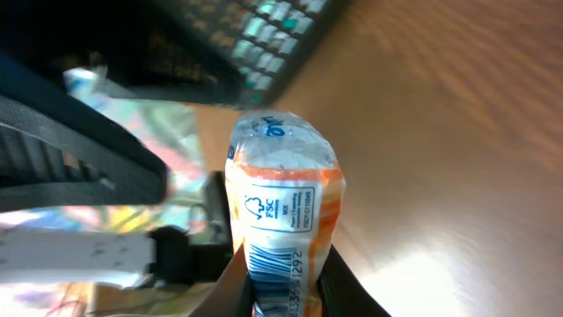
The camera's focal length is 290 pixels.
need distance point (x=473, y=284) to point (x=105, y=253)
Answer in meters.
0.405
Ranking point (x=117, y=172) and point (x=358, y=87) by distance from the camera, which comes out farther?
point (x=358, y=87)
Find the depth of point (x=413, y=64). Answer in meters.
0.332
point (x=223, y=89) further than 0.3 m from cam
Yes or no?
No.
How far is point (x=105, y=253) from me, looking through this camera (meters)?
0.359
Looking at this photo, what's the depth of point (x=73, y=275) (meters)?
0.324
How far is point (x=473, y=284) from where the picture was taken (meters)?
0.242
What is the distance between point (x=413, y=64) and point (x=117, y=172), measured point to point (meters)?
0.346
